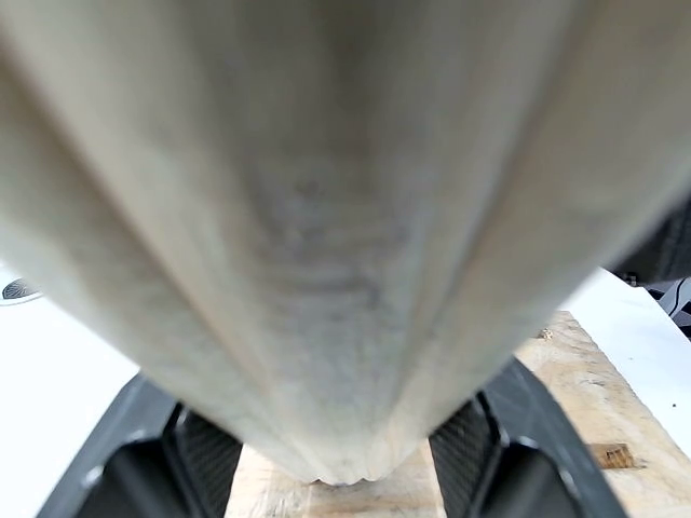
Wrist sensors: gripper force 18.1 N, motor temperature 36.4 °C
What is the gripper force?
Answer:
The gripper force is 18.1 N.
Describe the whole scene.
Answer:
A pale wooden piece with long grooves fills most of the view, narrowing toward the bottom between two black gripper fingers. Beneath it is a rough wooden board on a bright white surface. Some dark items are partly visible at the right edge, and a small round grey item is at the left edge.
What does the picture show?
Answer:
A close-up of a pale, grooved wooden piece between two dark gripper fingers, with a rough wooden board below.
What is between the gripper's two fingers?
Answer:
A pale, grooved wooden piece.
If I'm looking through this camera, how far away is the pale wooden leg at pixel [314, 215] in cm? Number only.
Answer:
3.8
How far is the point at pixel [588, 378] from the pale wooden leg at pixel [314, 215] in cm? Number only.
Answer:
21.1
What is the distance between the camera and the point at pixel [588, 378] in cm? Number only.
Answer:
18.3
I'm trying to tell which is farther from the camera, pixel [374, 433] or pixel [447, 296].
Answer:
pixel [374, 433]
